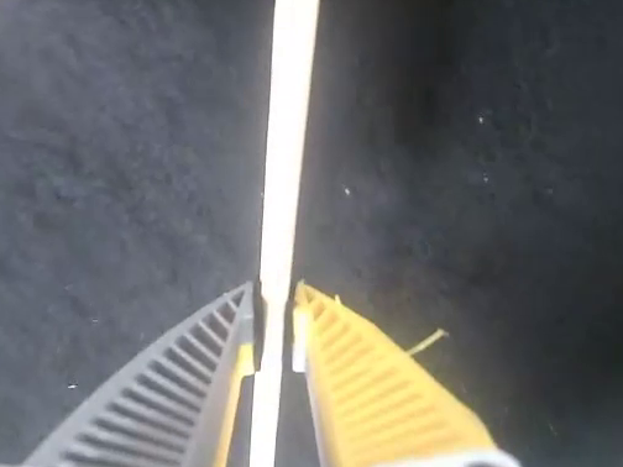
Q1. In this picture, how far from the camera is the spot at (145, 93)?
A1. 156 mm.

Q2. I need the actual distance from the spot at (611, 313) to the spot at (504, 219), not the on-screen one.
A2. 43 mm.

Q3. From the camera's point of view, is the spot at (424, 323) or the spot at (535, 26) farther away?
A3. The spot at (424, 323).

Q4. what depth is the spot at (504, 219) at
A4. 158 mm.

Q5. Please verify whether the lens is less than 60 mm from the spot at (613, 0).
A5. No.

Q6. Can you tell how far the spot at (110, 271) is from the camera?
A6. 176 mm.

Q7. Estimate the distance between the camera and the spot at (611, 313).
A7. 164 mm.

